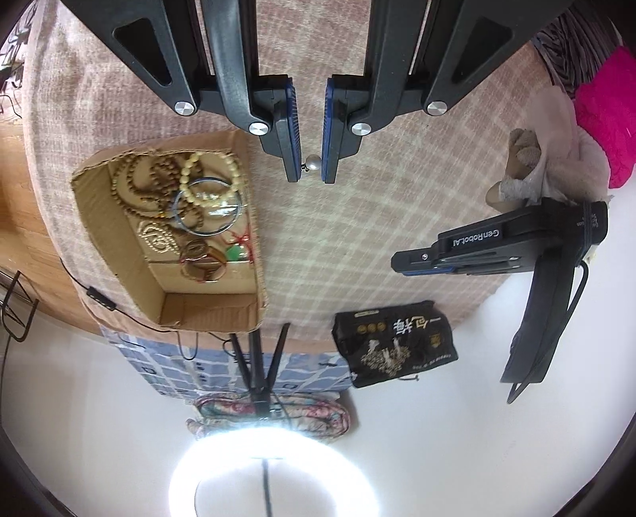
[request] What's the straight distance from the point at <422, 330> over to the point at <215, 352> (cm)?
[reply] They're about 49.9 centimeters apart.
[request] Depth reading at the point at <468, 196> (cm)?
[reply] Roughly 28.7 centimeters.
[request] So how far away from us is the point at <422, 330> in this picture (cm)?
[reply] I'd estimate 42.8 centimeters.
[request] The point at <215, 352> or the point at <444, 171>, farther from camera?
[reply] The point at <215, 352> is more distant.
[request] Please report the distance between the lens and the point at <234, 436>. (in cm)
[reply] Around 23.3 centimeters.
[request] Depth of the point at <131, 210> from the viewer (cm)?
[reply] Around 21.2 centimeters.
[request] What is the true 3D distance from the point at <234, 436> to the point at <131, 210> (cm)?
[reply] approx 30.9 centimeters
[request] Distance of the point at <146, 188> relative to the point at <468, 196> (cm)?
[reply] Roughly 39.5 centimeters.
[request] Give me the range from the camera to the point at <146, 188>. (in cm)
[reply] The depth is 20.3 centimeters.
